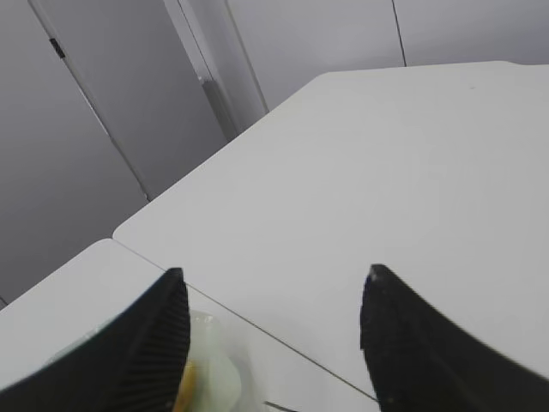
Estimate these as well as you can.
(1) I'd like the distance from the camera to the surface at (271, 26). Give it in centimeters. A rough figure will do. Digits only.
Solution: 107
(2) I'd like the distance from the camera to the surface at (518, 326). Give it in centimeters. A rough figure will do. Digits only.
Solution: 33
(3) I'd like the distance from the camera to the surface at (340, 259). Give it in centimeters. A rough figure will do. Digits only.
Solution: 46
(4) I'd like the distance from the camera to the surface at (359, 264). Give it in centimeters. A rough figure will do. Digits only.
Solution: 45
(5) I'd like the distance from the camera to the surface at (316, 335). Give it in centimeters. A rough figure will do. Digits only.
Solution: 39
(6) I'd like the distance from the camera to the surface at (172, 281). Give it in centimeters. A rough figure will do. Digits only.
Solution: 11
